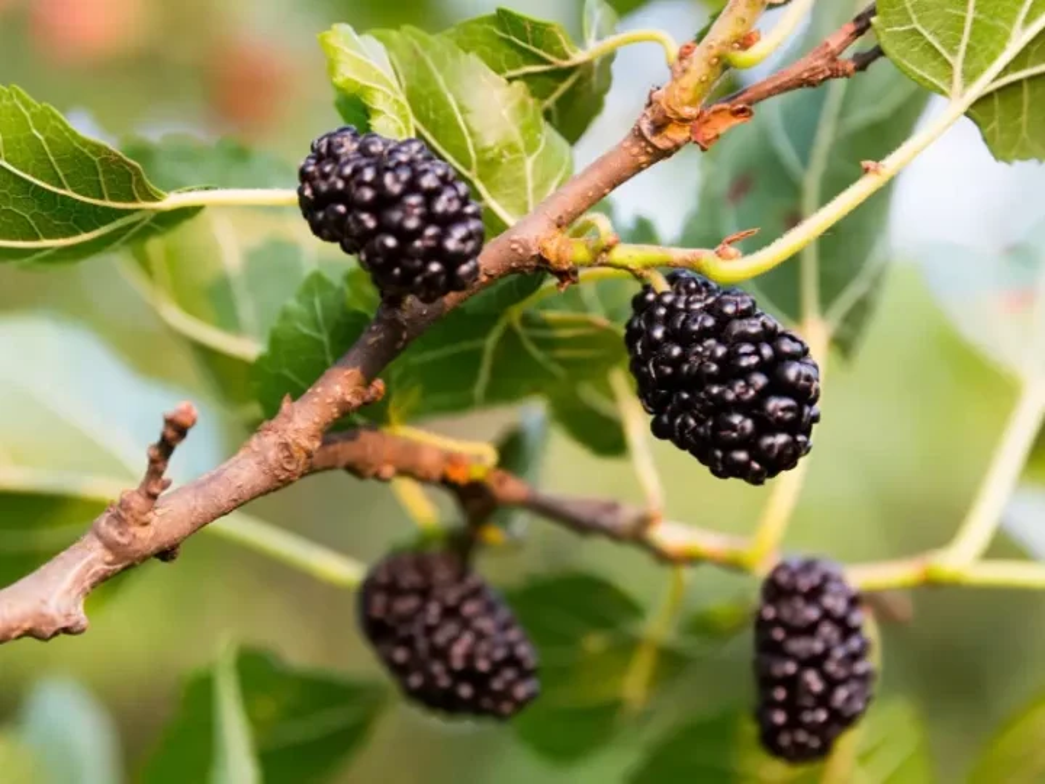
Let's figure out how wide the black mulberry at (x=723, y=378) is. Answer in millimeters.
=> 15 mm
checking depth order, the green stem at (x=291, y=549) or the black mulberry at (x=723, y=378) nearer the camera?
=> The black mulberry
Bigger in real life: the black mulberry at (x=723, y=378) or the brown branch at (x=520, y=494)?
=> The brown branch
